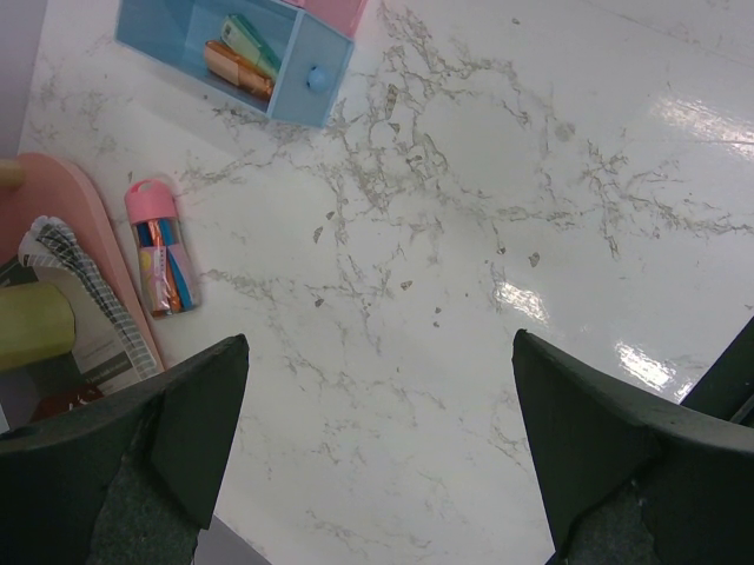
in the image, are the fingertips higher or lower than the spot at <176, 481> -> higher
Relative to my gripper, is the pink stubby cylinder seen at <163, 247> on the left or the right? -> left
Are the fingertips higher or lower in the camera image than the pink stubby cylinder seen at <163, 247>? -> lower
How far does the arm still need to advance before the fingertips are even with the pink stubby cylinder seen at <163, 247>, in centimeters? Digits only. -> 22.2
